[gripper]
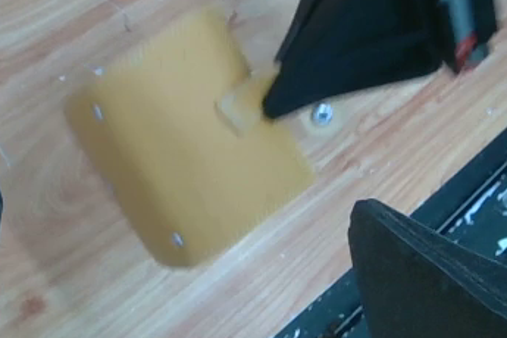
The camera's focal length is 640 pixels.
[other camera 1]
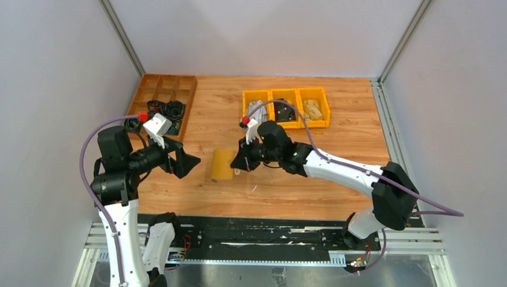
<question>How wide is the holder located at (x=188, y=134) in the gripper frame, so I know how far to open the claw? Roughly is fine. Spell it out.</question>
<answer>Four inches.</answer>
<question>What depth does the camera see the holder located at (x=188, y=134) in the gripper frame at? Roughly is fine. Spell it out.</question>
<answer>Twelve inches.</answer>
